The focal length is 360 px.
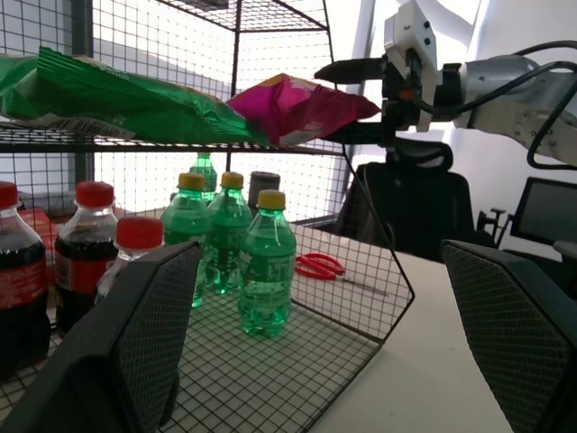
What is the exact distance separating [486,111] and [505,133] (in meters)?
0.035

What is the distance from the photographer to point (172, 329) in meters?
0.080

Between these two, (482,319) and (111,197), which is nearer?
(482,319)

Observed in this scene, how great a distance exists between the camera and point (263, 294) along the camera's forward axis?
0.381 meters

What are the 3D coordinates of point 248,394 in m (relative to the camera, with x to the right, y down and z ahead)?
(-0.032, 0.148, 0.296)

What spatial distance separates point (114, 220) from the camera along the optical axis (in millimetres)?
320

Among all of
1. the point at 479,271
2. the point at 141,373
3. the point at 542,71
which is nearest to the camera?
the point at 141,373

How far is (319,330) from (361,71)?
11.15 inches

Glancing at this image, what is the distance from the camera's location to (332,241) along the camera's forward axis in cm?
73.9

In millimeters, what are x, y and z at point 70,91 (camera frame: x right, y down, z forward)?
(-98, -58, 158)

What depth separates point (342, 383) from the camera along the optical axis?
1.062 feet

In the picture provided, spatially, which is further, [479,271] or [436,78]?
[436,78]

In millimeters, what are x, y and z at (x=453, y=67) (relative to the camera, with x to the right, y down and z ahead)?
(155, -141, 322)

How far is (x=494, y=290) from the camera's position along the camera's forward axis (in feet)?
0.257

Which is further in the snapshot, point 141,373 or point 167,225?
point 167,225

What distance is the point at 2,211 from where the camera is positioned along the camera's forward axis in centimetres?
26.7

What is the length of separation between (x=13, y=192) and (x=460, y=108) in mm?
382

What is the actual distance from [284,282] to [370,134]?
179mm

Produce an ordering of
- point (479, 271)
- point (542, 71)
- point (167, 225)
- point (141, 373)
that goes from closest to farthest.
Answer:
point (141, 373)
point (479, 271)
point (542, 71)
point (167, 225)

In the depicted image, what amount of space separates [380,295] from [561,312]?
0.469 m

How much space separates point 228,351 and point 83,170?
29.66 inches

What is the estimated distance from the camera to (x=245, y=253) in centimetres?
37.7

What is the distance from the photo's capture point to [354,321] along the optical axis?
0.432 metres
